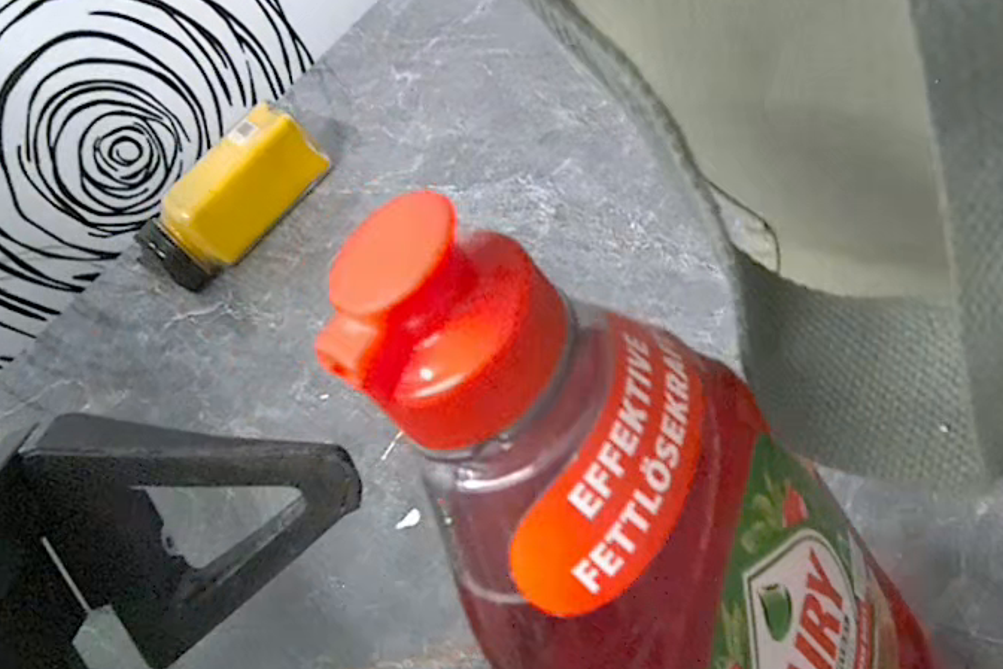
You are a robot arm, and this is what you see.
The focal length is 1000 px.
1. Which object has the greater depth, the red bottle or the red cap?
A) the red bottle
B) the red cap
A)
2. Looking at the red cap, how wide is it?
A) 3 cm
B) 2 cm
A)
